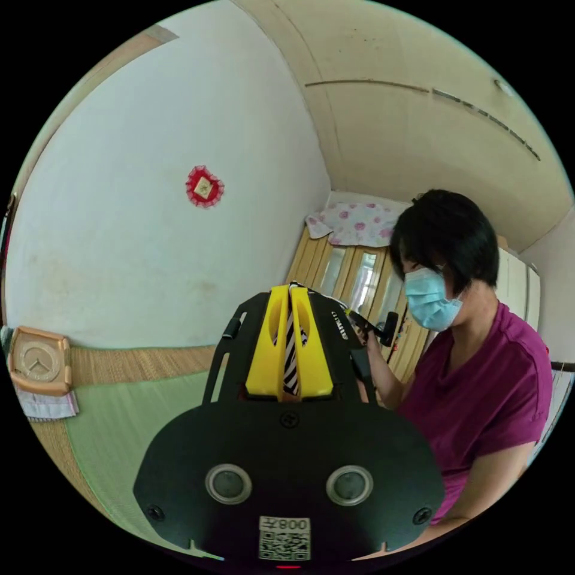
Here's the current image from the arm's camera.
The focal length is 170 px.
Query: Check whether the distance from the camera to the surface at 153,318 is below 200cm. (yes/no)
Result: yes
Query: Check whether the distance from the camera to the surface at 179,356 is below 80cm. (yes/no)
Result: no
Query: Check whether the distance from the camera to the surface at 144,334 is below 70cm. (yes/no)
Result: no
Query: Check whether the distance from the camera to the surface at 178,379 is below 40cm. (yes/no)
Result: no
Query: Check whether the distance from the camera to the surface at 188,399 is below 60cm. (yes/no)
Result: no
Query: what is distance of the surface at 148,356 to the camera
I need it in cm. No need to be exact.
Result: 93
